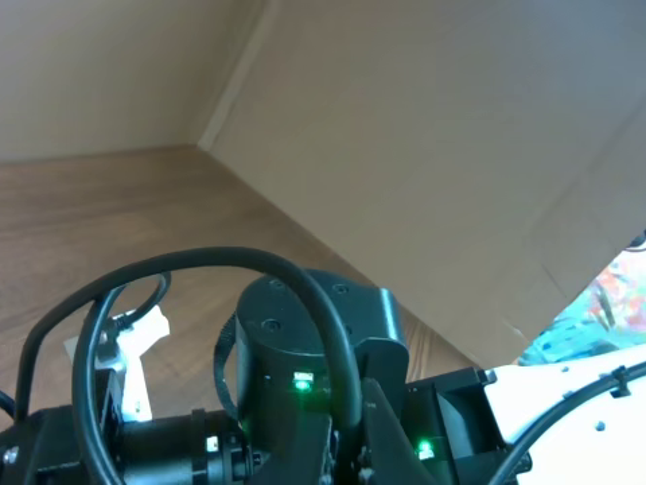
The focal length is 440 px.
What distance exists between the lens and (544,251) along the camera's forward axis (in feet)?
2.49

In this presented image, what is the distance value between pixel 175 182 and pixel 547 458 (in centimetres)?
73.1

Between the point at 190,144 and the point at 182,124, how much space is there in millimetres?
67

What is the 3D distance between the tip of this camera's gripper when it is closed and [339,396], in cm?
1.6

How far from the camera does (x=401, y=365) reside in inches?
6.83

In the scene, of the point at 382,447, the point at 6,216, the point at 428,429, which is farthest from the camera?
the point at 6,216

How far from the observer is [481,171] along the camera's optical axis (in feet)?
2.51

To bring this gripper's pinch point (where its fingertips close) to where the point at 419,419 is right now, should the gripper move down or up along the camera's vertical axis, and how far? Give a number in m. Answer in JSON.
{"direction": "down", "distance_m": 0.056}

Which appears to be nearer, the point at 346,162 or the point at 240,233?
the point at 240,233

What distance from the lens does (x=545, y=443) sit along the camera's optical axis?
0.621ft

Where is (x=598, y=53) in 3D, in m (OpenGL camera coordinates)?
(0.432, 0.297, -0.652)

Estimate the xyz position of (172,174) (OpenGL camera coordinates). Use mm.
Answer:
(-269, 123, -805)

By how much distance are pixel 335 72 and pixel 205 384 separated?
598mm

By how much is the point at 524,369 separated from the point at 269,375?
0.455ft

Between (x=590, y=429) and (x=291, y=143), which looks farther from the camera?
(x=291, y=143)

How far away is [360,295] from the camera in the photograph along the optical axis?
0.19 meters

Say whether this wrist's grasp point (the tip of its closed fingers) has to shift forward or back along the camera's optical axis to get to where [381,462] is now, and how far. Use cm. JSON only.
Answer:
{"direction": "back", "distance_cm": 3.7}

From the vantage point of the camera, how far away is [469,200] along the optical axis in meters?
0.79

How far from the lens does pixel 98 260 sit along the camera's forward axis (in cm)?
55.1

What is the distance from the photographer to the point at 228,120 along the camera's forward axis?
0.93 m

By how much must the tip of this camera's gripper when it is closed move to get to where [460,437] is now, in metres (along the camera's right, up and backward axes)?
(0.061, -0.059, -0.108)

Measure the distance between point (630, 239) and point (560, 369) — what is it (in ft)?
2.09

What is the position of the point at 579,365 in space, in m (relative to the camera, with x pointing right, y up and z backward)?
(0.131, -0.063, -0.213)

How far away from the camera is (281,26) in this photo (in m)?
0.83

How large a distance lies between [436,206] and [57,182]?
2.001 ft

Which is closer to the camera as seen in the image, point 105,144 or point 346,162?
point 105,144

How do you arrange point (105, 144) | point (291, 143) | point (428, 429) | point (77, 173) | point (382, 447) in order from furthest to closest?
point (291, 143) > point (105, 144) > point (77, 173) > point (428, 429) > point (382, 447)
